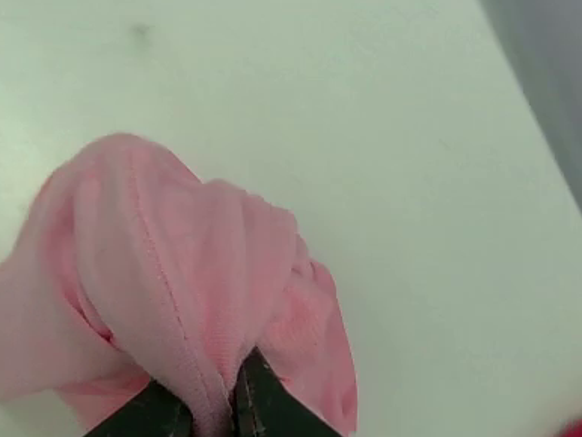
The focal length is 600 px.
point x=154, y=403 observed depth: 10 centimeters
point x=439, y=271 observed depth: 48 centimeters
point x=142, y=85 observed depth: 39 centimeters
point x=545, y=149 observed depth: 53 centimeters
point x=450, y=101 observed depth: 49 centimeters
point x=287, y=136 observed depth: 43 centimeters
